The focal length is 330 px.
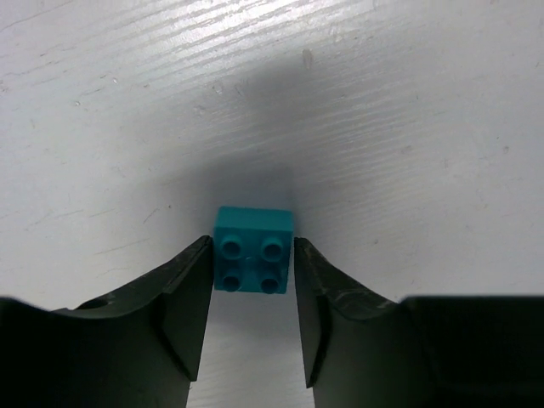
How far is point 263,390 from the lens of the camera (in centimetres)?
19.6

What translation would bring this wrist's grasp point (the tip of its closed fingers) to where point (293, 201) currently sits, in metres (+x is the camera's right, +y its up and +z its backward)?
(0.018, 0.019, 0.003)

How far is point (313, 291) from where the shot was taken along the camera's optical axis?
0.309ft

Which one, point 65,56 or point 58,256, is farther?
point 58,256

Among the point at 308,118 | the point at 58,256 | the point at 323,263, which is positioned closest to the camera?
the point at 323,263

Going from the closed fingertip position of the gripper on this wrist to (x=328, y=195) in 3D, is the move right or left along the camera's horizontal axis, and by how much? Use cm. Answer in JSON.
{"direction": "right", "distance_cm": 3.3}

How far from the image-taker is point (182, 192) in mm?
146

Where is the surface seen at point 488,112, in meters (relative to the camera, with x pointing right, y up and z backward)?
(0.088, 0.037, -0.130)

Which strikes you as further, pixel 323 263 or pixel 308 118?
pixel 308 118

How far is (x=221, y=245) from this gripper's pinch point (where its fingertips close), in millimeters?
20

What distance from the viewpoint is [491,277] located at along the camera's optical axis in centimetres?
16.1

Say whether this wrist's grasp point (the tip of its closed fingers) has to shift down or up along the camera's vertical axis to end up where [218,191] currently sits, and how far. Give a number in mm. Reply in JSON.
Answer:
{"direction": "up", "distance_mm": 24}

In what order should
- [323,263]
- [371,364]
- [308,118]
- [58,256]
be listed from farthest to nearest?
[58,256] → [308,118] → [323,263] → [371,364]

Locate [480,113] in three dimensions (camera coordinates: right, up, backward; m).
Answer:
(0.085, 0.037, -0.130)

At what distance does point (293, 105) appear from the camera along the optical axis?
5.13 inches

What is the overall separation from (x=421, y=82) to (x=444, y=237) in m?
0.071

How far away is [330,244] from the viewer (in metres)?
0.155

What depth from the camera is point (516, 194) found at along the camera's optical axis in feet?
0.471

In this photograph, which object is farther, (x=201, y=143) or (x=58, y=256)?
(x=58, y=256)

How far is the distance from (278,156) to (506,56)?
9.2 cm

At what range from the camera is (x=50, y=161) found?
5.54 inches

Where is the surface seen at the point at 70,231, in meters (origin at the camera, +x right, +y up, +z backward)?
(-0.091, -0.011, -0.155)

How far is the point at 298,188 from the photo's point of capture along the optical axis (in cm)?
14.4

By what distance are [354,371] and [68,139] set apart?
13.7cm

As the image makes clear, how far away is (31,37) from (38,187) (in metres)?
0.061

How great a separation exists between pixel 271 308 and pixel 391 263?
2.50 inches

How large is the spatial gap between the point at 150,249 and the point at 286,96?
93 mm
